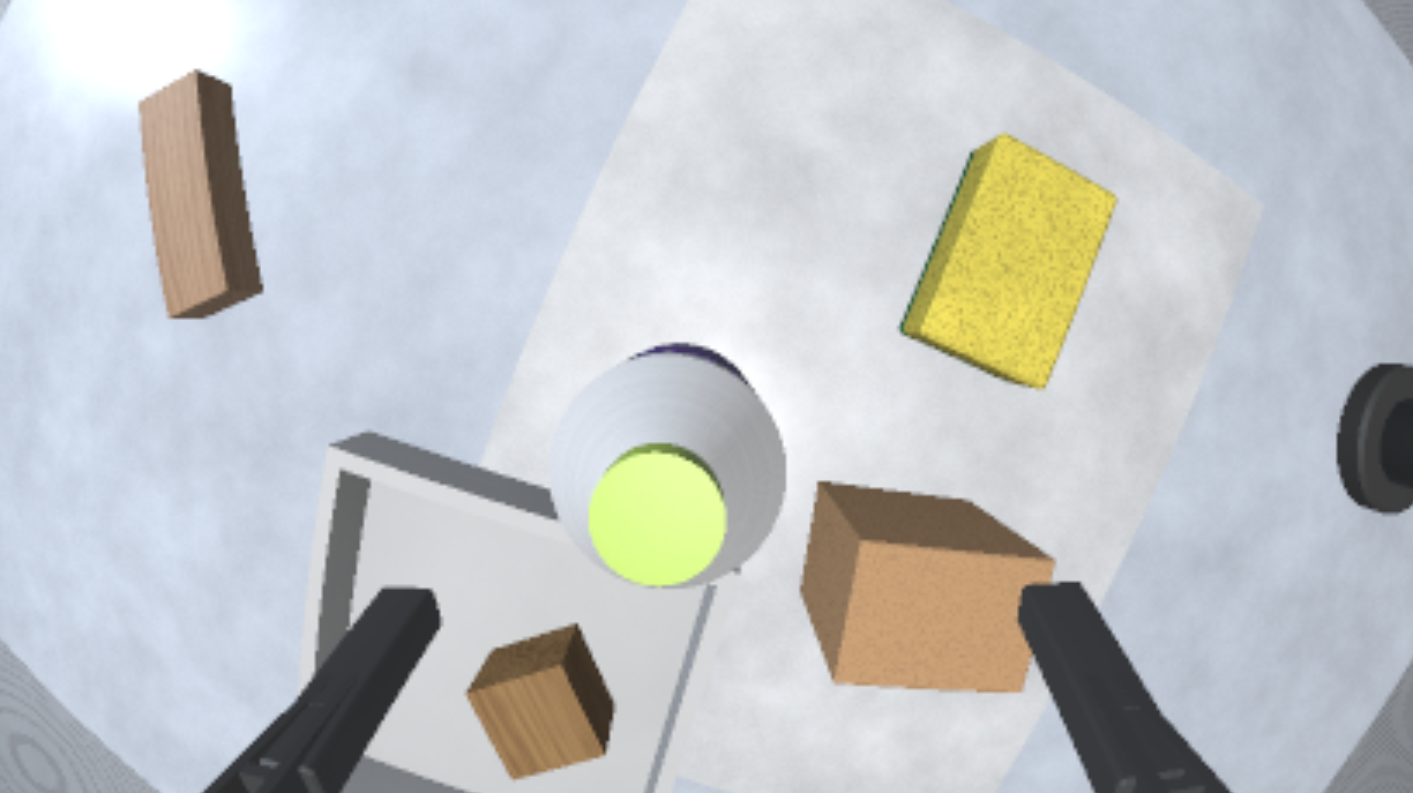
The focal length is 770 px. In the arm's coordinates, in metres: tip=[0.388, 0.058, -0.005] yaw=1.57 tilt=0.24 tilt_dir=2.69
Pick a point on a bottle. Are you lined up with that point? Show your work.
Bottle: at (666, 489)
Where the gripper would land: (713, 518)
Gap right in the picture ≈ -0.010 m
Gap up in the picture ≈ 0.007 m
Picture right, in the arm's axes = (cos(yaw), sin(yaw)) = (cos(1.57), sin(1.57)) = (0.001, 1.000)
Picture up, in the arm's axes = (-sin(yaw), cos(yaw)) = (-1.000, 0.001)
Move = gap right × picture right + gap up × picture up = -0.010 × (0.001, 1.000) + 0.007 × (-1.000, 0.001) = (-0.007, -0.010) m
Goal = tip + move = (0.388, 0.058) + (-0.007, -0.010) = (0.381, 0.048) m
Length of the move = √((-0.007)² + (-0.010)²) = 0.012 m
Lined up (within 0.02 m)? 0.012 < 0.02, so yes
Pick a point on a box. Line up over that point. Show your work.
Box: at (919, 590)
Where the gripper would land: (713, 518)
Gap right in the picture ≈ 0.066 m
Gap up in the picture ≈ -0.045 m
Picture right, in the arm's axes = (cos(yaw), sin(yaw)) = (cos(1.57), sin(1.57)) = (0.001, 1.000)
Picture up, in the arm's axes = (-sin(yaw), cos(yaw)) = (-1.000, 0.001)
Move = gap right × picture right + gap up × picture up = 0.066 × (0.001, 1.000) + (-0.045) × (-1.000, 0.001) = (0.045, 0.066) m
Goal = tip + move = (0.388, 0.058) + (0.045, 0.066) = (0.433, 0.124) m
Length of the move = √(0.045² + 0.066²) = 0.080 m
Lined up already (within 0.02 m)? 0.080 ≥ 0.02, so no
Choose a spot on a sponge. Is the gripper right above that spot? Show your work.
Sponge: at (1009, 261)
Where the gripper would land: (713, 518)
Gap right in the picture ≈ 0.119 m
Gap up in the picture ≈ 0.065 m
Picture right, in the arm's axes = (cos(yaw), sin(yaw)) = (cos(1.57), sin(1.57)) = (0.001, 1.000)
Picture up, in the arm's axes = (-sin(yaw), cos(yaw)) = (-1.000, 0.001)
Move = gap right × picture right + gap up × picture up = 0.119 × (0.001, 1.000) + 0.065 × (-1.000, 0.001) = (-0.065, 0.119) m
Goal = tip + move = (0.388, 0.058) + (-0.065, 0.119) = (0.323, 0.177) m
Length of the move = √((-0.065)² + 0.119²) = 0.136 m
Lined up (within 0.02 m)? 0.136 ≥ 0.02, so no
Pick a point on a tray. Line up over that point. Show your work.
Tray: at (486, 611)
Where the gripper would land: (713, 518)
Gap right in the picture ≈ -0.104 m
Gap up in the picture ≈ -0.082 m
Picture right, in the arm's axes = (cos(yaw), sin(yaw)) = (cos(1.57), sin(1.57)) = (0.001, 1.000)
Picture up, in the arm's axes = (-sin(yaw), cos(yaw)) = (-1.000, 0.001)
Move = gap right × picture right + gap up × picture up = -0.104 × (0.001, 1.000) + (-0.082) × (-1.000, 0.001) = (0.082, -0.104) m
Goal = tip + move = (0.388, 0.058) + (0.082, -0.104) = (0.470, -0.046) m
Length of the move = √(0.082² + (-0.104)²) = 0.132 m
Lined up already (within 0.02 m)? 0.132 ≥ 0.02, so no
